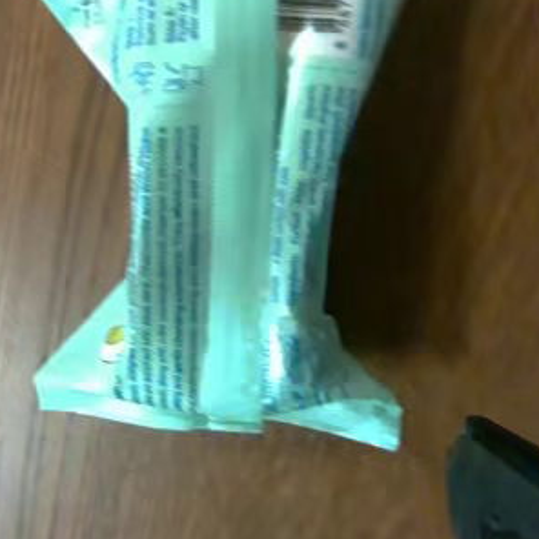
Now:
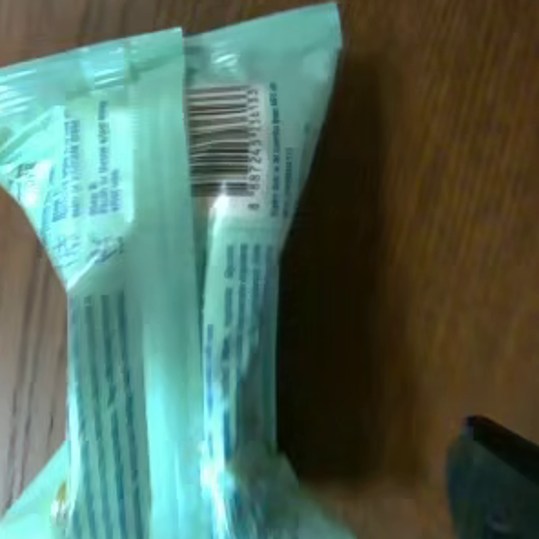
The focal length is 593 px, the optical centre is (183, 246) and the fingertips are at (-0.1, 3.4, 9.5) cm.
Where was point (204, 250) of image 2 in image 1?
[284, 90]
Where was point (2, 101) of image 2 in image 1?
out of view
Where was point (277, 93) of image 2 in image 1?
out of view
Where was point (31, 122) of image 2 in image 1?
out of view
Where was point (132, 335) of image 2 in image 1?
[202, 173]
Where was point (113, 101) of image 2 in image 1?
out of view
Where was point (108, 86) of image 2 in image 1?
out of view
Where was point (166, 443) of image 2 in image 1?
[228, 285]
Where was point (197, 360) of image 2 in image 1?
[267, 203]
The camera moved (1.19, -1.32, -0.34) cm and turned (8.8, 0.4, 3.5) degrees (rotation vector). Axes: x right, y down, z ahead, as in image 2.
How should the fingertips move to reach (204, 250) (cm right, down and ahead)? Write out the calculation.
Same point in image 1: (284, 90)
Lens distortion: small
Without the rotation = (284, 90) rotated by (-8.8, -0.4, -3.5) degrees = (270, 179)
Disparity in y = 179 - 250 = -71 px
Pixels from centre = 179 - 246 = -67 px
Depth = (focal length * move down - pixels from centre * move ahead) / disparity = (593 * (-1.32) - (-67) * (-0.34)) / (-71) = (-782.76 - 22.78) / (-71) = -805.54 / (-71) = 11.3 cm
Right of the camera = (x - centre x) * depth / focal length = (204 - 183) * 11.3 / 593 = 0.4 cm
Down from the camera = (y - centre y) * depth / focal length = (250 - 246) * 11.3 / 593 = 0.1 cm
From the fingertips = (right, down, depth) - fingertips = (0.4, 0.1, 11.3) - (-0.1, 3.4, 9.5) = (0.5, -3.3, 1.8) cm
Between the fingers? no
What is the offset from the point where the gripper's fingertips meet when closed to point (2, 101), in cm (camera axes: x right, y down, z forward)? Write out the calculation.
Same point in image 1: out of view, so can't triangulate
Depth by eye ≈ 11.8 cm
Right of the camera = (x - centre x) * depth / focal length = (2 - 183) * 11.8 / 593 = -3.6 cm
Down from the camera = (y - centre y) * depth / focal length = (101 - 246) * 11.8 / 593 = -2.9 cm
From the fingertips = (right, down, depth) - fingertips = (-3.6, -2.9, 11.8) - (-0.1, 3.4, 9.5) = (-3.5, -6.3, 2.3) cm
Between the fingers? no
